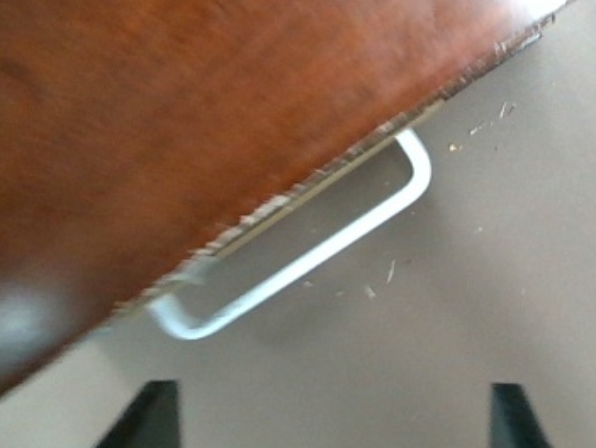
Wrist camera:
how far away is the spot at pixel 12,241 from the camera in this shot Approx. 31.0 cm
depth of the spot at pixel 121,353 Approx. 56.2 cm
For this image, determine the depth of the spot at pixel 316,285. Approx. 50.3 cm
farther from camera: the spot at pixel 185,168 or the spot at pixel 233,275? The spot at pixel 233,275
